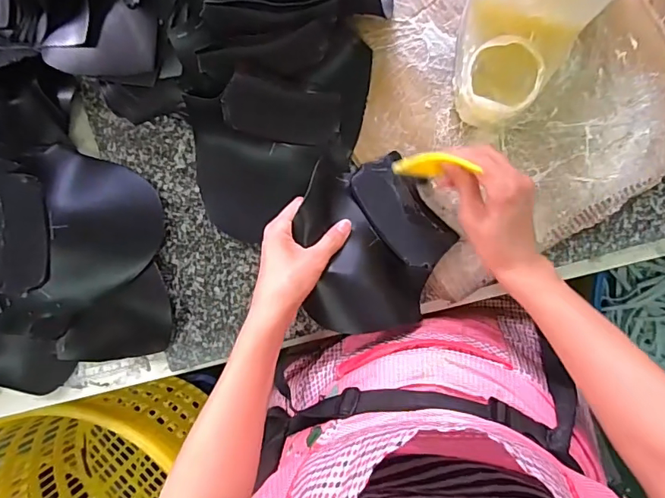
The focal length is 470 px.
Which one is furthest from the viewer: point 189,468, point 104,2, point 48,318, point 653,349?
point 653,349

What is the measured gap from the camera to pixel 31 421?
825 millimetres

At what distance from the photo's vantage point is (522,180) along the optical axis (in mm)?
407

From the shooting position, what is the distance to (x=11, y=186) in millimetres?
489

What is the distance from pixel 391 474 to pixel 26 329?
0.47 m

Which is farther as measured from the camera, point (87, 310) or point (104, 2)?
point (87, 310)

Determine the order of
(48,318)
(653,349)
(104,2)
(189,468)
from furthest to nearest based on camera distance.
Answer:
1. (653,349)
2. (48,318)
3. (104,2)
4. (189,468)

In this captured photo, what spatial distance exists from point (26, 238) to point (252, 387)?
12.07 inches

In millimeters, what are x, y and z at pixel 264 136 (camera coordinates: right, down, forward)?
(-74, -122, 511)

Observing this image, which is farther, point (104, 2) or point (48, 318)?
point (48, 318)

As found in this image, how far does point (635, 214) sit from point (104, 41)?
22.79 inches

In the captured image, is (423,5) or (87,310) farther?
(87,310)

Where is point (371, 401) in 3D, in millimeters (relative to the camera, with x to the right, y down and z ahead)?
(35, 135, 418)

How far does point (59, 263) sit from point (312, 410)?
1.069ft

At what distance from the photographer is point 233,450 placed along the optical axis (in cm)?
38.5

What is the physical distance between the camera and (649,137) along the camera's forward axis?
18.70 inches

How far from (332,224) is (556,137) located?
9.81 inches

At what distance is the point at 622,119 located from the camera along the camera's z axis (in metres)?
0.48

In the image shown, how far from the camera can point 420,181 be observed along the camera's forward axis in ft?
1.66

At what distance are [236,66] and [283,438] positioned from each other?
14.43 inches

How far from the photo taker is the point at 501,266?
1.416 ft

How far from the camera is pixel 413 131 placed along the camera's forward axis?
50.5cm

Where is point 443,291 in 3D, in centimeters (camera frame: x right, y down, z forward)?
(12.1, 4.6, 51.5)
